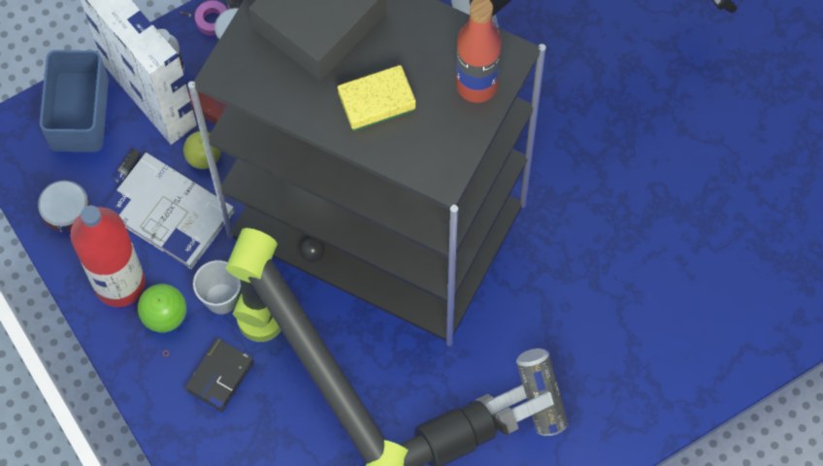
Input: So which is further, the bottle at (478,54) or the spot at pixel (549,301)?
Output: The spot at pixel (549,301)
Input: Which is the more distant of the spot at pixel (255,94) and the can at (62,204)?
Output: The can at (62,204)
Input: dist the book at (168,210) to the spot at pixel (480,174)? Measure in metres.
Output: About 0.66 meters
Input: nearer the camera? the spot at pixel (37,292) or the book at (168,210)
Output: The book at (168,210)
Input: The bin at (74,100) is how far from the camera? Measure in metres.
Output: About 3.46 meters
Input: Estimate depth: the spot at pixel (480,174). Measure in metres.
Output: About 2.97 meters
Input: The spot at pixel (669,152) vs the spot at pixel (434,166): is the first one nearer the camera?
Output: Nope
